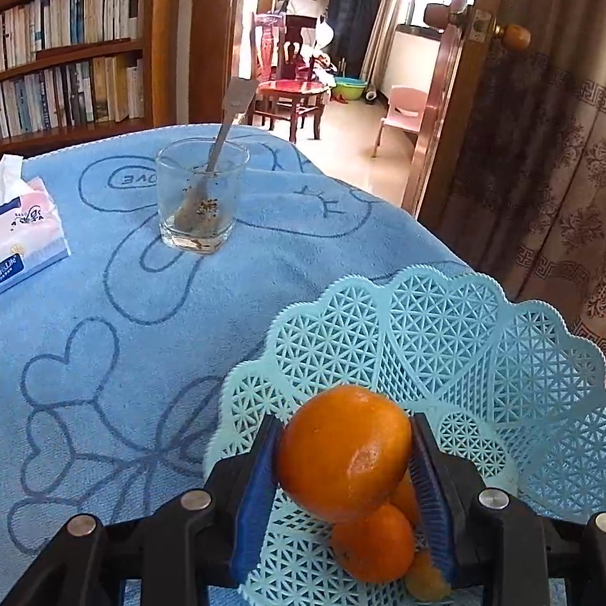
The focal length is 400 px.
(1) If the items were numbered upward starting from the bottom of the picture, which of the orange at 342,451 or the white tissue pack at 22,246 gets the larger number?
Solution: The white tissue pack.
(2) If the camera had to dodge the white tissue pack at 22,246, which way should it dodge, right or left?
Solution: Right.
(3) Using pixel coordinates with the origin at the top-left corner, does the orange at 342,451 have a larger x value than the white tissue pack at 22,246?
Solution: Yes.
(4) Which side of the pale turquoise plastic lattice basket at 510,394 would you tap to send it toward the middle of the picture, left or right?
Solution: Right.
